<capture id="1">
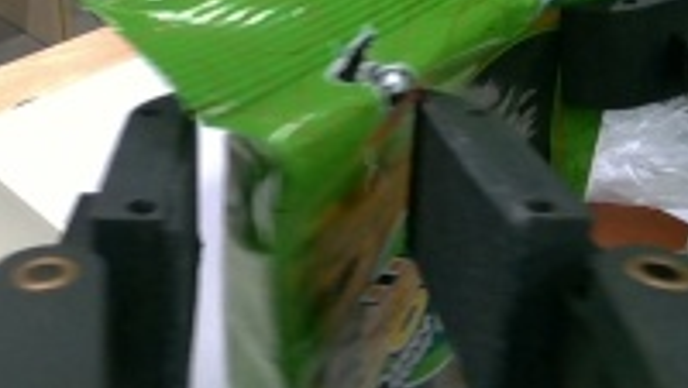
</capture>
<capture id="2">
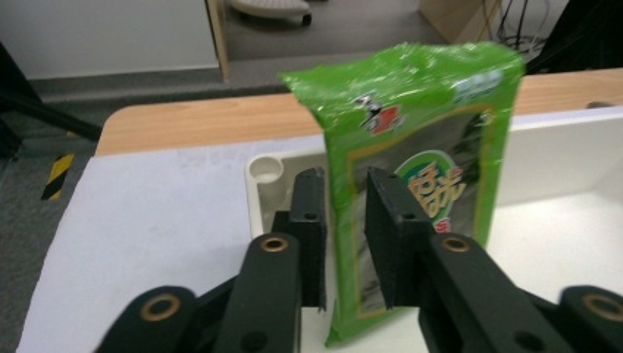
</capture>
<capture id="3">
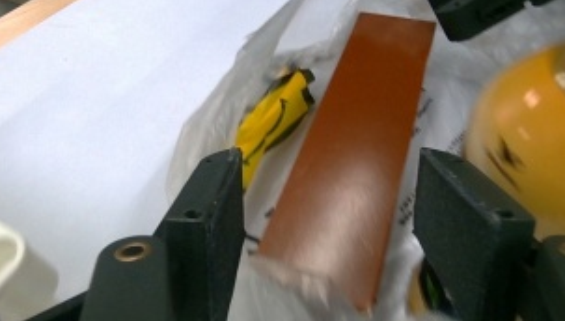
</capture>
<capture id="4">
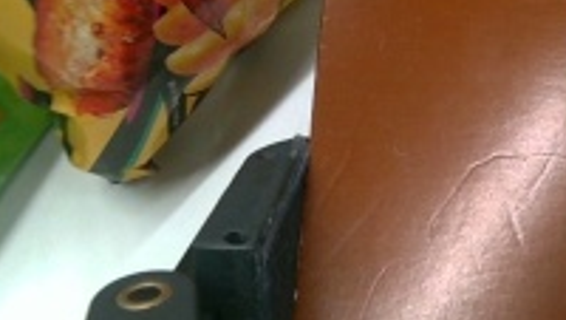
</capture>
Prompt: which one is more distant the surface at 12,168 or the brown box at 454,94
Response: The surface at 12,168

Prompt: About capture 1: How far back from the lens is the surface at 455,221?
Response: 9.0 cm

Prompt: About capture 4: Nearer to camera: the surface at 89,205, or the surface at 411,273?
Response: The surface at 411,273

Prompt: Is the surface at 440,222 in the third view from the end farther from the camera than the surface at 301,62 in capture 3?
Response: No

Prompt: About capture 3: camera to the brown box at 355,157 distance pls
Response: 18.1 cm

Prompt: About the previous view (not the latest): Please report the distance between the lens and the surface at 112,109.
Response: 29.6 cm

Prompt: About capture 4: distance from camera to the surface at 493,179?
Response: 8.6 cm

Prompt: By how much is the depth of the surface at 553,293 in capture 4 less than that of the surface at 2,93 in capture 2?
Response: 83.5 cm

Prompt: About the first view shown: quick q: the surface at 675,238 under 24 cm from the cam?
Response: No

